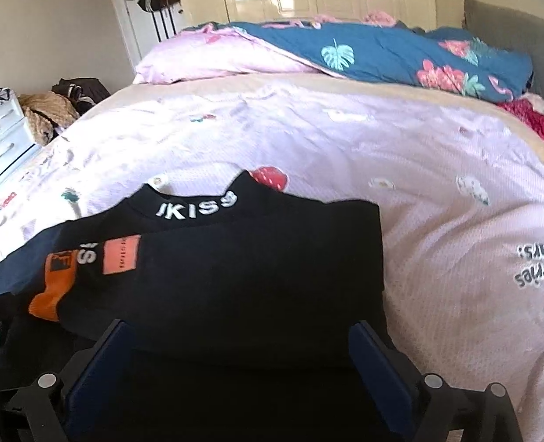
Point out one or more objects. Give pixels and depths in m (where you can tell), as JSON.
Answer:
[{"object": "pink pillow", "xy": [206, 56], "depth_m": 0.936}, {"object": "blue floral quilt", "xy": [396, 56], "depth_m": 0.705}, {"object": "pink strawberry-print sheet", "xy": [396, 171], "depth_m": 0.337}, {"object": "grey headboard", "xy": [528, 34]}]

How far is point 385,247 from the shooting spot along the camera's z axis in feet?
0.788

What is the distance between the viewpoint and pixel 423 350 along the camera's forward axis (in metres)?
0.157

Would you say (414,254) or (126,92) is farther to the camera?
(126,92)

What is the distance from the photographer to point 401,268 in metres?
0.221

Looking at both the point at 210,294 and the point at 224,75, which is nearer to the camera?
the point at 210,294

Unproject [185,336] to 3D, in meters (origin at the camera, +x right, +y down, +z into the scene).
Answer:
(-0.061, 0.083, 0.175)

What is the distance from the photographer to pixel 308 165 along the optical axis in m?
0.356

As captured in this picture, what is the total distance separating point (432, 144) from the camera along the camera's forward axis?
1.264ft

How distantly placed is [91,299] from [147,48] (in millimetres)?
3495

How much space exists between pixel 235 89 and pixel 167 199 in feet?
1.889

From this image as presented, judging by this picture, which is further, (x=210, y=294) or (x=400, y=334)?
(x=210, y=294)

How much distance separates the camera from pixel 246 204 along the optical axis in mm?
286

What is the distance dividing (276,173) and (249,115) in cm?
22.4

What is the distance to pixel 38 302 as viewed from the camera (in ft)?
0.624

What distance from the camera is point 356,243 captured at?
0.226 m

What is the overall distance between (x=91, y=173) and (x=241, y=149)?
0.275 meters

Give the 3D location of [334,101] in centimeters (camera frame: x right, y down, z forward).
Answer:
(13.4, -24.7, 51.0)
